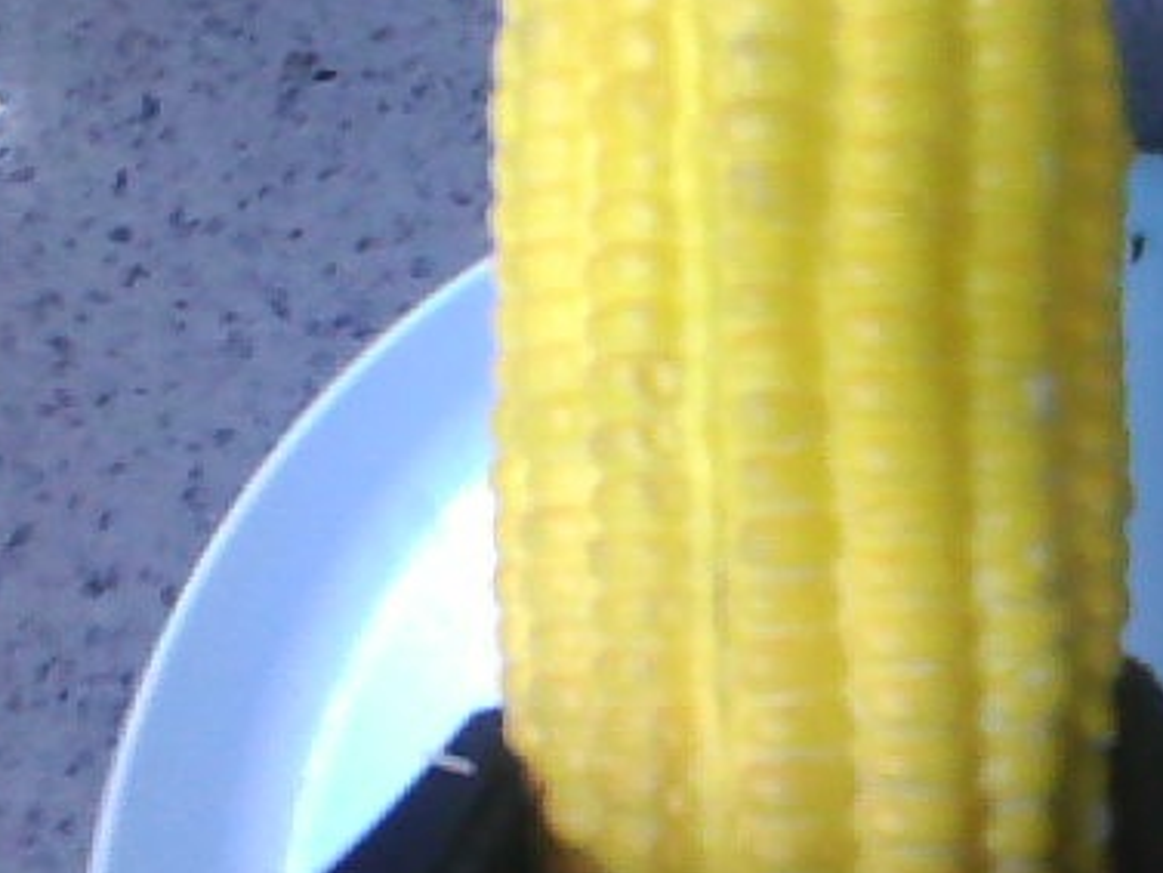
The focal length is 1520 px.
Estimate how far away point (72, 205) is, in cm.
20.9
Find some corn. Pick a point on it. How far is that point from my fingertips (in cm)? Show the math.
Where the fingertips would meet: at (834, 815), depth ≈ 11.7 cm
Corn: at (815, 149), depth ≈ 9.7 cm
Ahead = object depth - fingertip depth = 9.7 - 11.7 = -2.0 cm
Right of the fingertips ≈ -0.2 cm
Down from the fingertips ≈ -4.8 cm
Straight-line distance = √(ahead² + right² + down²) = √((-2.0)² + (-0.2)² + (-4.8)²) = 5.2 cm
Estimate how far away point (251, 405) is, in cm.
20.0
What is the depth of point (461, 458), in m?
0.187
